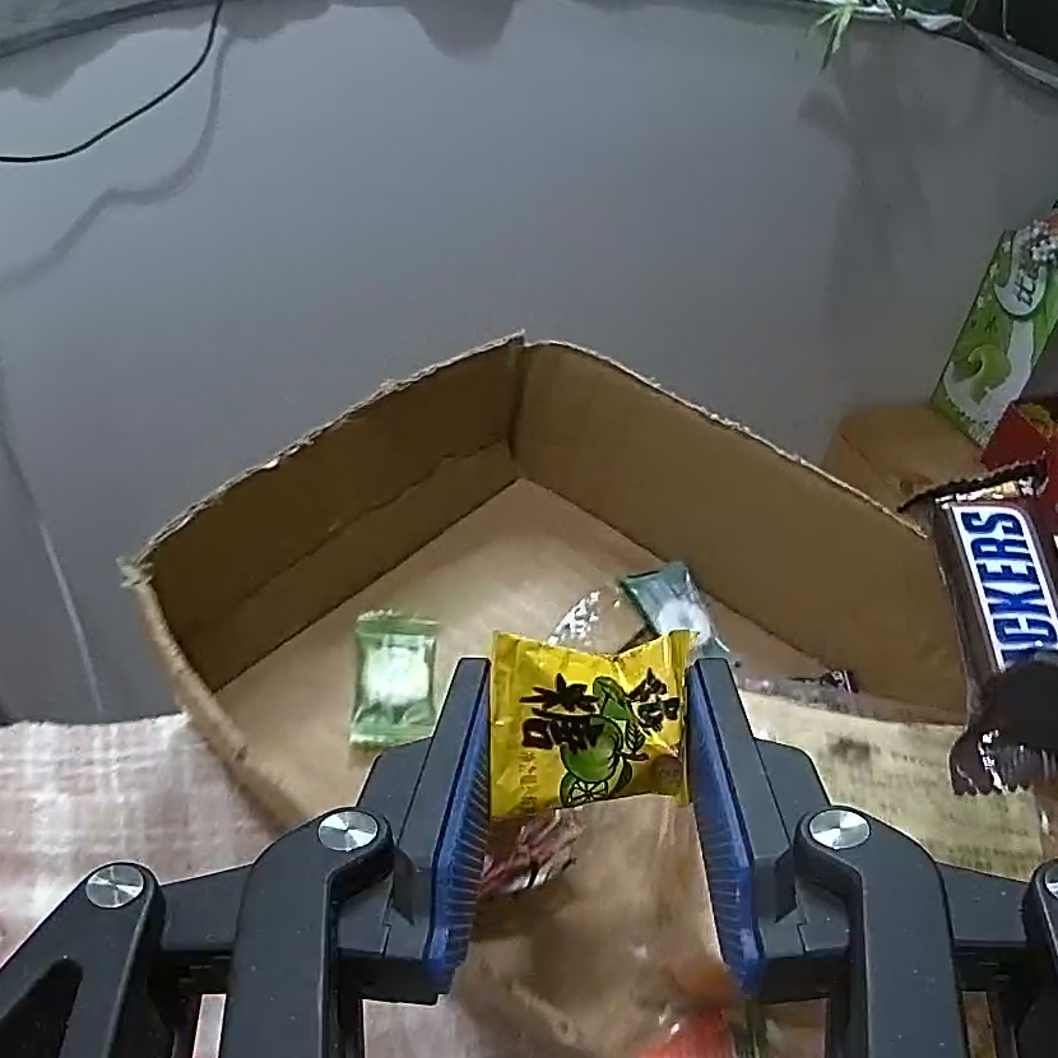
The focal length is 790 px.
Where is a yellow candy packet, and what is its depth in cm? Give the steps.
Position in the image: (583, 728)
Edges: (590, 653), (593, 801)
Size in the image = √((593 − 590)² + (801 − 653)²) = 148 px
Real size ≈ 2.2 cm
Distance = focal length × real size ÷ size in the image = 790 × 2.2 ÷ 148 = 11.7 cm
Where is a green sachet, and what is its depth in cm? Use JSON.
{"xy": [391, 648], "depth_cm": 22.6}
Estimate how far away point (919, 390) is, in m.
0.899
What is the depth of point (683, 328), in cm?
69.5
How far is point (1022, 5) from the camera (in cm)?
140.5
